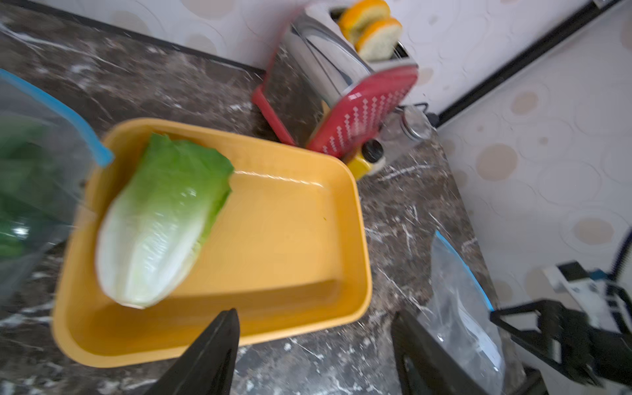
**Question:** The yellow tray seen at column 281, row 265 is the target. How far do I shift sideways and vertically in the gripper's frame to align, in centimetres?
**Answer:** left 5.1 cm, down 16.5 cm

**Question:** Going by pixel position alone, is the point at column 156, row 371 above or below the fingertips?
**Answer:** below

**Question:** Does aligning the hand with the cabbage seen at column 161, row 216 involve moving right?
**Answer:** no

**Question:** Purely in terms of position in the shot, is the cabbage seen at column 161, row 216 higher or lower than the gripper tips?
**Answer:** higher

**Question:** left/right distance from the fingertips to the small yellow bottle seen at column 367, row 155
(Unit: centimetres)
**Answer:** right 9.7 cm

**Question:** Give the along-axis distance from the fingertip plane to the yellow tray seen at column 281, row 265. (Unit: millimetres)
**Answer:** 209 mm

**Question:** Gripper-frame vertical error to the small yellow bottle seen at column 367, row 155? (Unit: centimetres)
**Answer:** down 2.9 cm

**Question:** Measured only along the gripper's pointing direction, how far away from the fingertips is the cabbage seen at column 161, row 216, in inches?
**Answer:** 5.3 in

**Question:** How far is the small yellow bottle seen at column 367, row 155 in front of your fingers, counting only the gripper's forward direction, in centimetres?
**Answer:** 32.4 cm

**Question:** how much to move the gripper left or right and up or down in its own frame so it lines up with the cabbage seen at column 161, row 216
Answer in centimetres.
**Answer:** left 15.8 cm, down 3.2 cm

